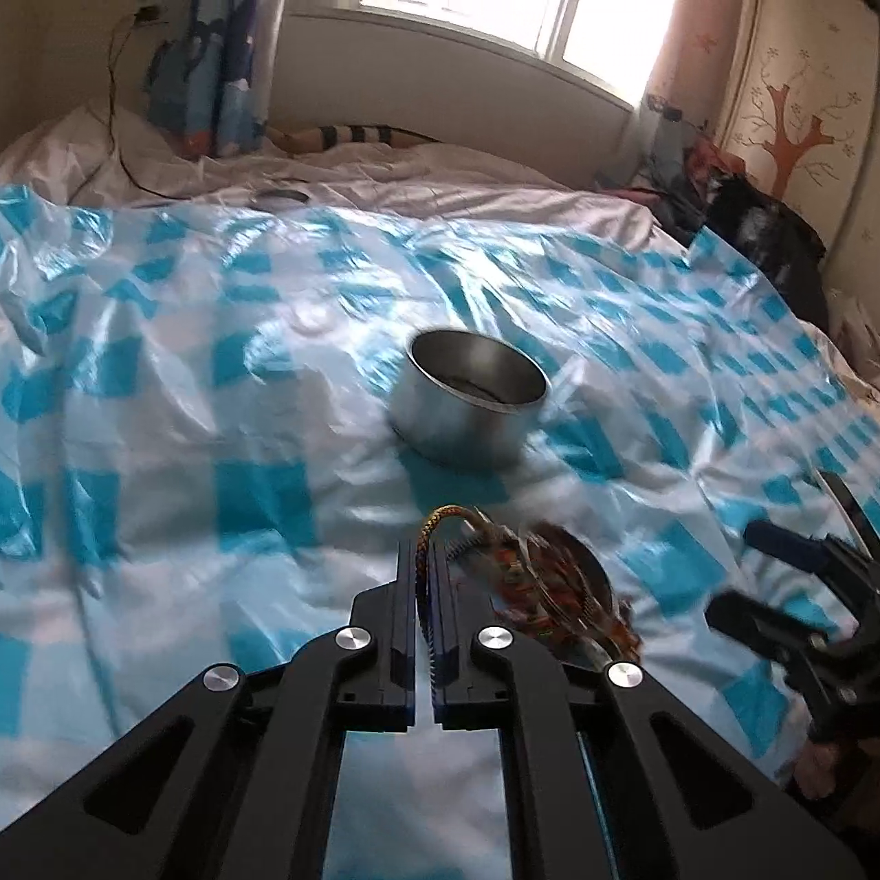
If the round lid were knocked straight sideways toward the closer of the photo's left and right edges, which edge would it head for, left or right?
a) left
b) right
a) left
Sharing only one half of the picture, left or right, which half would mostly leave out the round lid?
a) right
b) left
a) right
